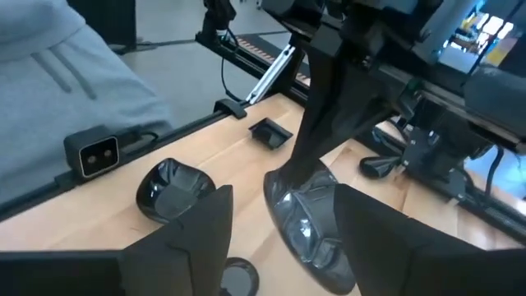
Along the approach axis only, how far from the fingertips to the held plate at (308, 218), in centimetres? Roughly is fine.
Around 5 centimetres
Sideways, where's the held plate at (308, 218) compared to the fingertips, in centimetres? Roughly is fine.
Right by 2 centimetres
